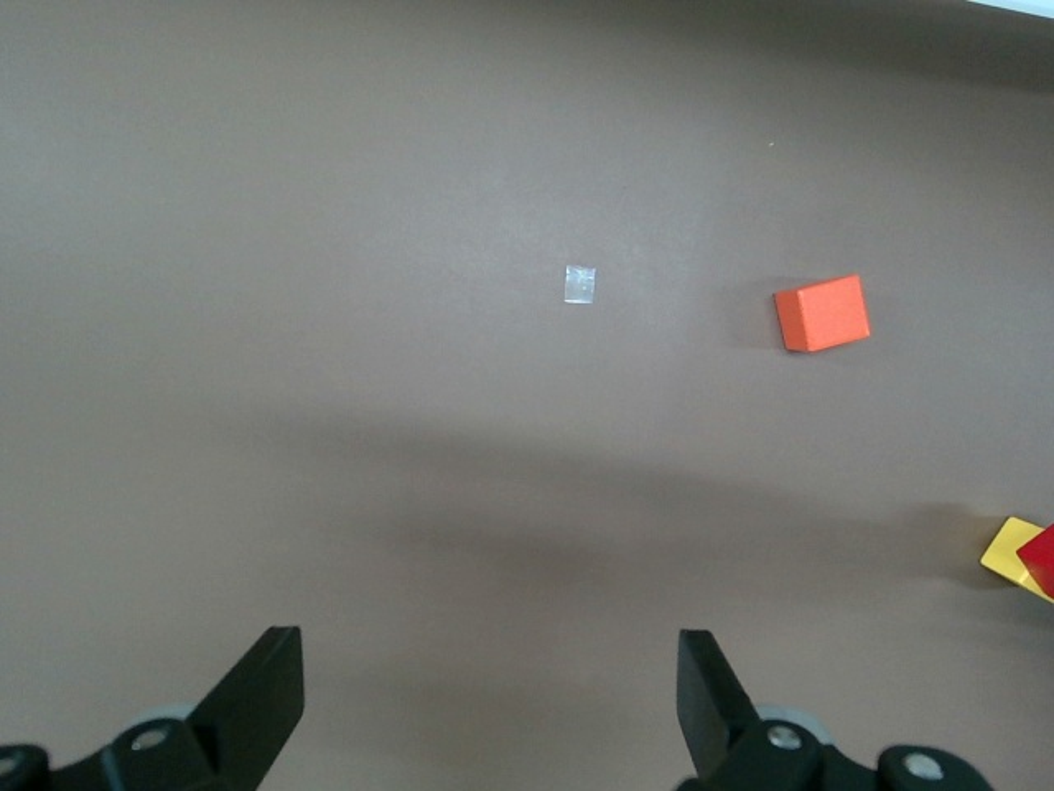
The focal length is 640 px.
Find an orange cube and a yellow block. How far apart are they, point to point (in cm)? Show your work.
Orange cube: pixel (820, 313), depth ≈ 49.3 cm
Yellow block: pixel (1015, 534), depth ≈ 54.6 cm
Gap across the image ≈ 26.6 cm
Depth gap = 54.6 − 49.3 = 5.3 cm
Straight-line distance = √(gap across the image² + depth gap²) = √(26.6² + 5.3²) = 27.1 cm
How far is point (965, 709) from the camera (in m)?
0.585
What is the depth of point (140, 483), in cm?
55.3
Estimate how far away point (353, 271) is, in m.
0.531
